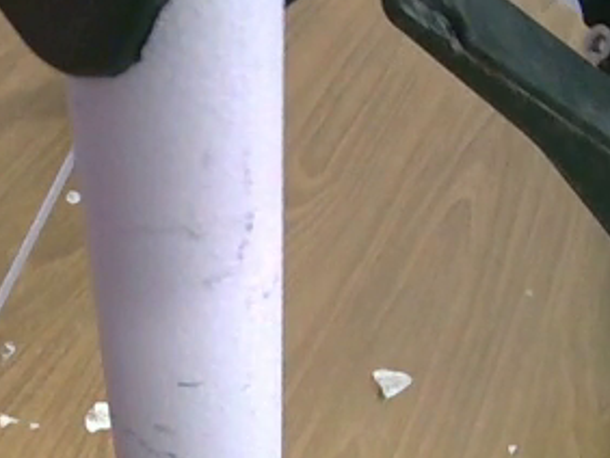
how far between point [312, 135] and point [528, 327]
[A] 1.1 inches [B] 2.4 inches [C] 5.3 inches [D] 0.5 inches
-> C
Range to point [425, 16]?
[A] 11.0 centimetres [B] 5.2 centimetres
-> A
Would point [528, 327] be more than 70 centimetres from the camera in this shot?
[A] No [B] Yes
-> A
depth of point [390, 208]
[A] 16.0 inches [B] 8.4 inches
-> A
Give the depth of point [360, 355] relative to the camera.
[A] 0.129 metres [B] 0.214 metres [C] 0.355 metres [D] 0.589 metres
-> C
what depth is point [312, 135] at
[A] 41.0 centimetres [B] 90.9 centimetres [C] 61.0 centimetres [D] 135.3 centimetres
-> A
